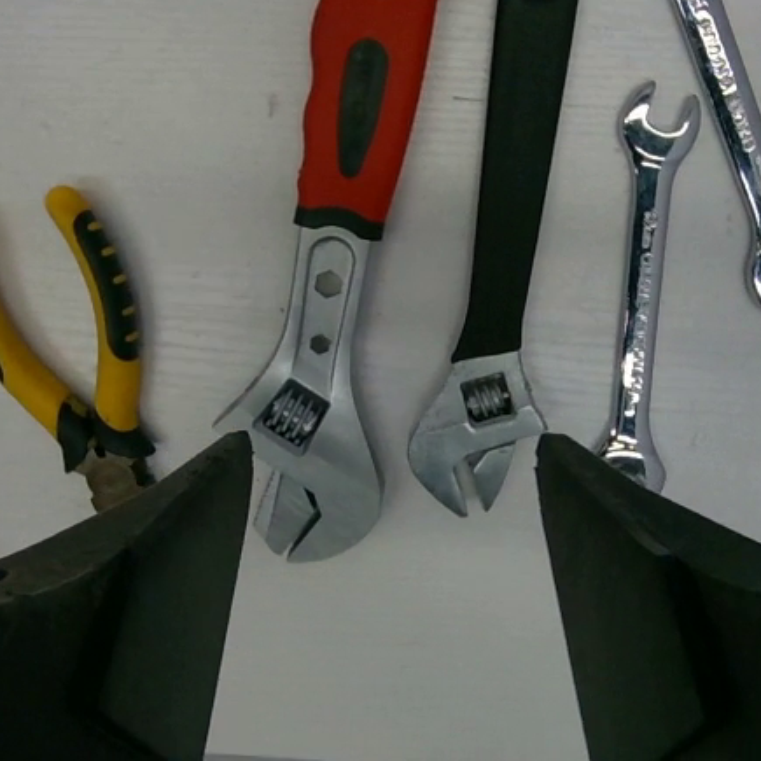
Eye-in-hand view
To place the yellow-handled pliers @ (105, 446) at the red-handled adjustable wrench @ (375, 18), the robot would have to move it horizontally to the right in the image.
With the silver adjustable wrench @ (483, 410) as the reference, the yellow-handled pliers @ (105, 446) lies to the left in the picture.
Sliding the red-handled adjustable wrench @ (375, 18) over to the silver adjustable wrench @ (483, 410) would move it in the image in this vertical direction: down.
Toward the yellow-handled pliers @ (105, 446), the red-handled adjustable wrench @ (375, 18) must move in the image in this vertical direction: down.
